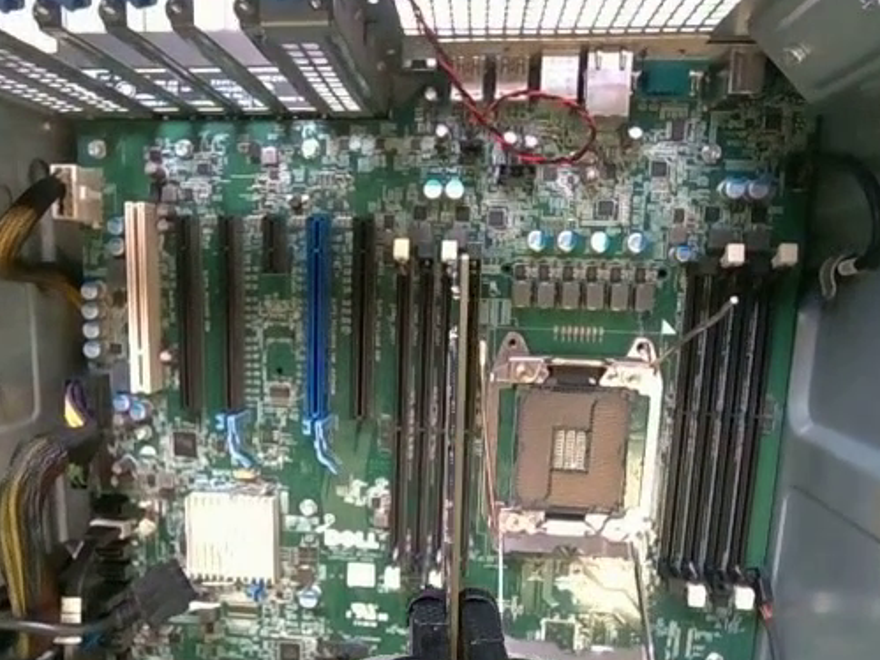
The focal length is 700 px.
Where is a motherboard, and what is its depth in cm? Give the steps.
Pixel: (275, 293)
Edge pixels: (92, 375), (785, 379)
Apparent size = √((785 - 92)² + (379 - 375)²) = 693 px
Actual size ≈ 31.5 cm
Distance from the camera = focal length · actual size / apparent size = 700 · 31.5 / 693 = 31.8 cm
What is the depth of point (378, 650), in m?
0.345
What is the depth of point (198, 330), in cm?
32.3
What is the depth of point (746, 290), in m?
0.291
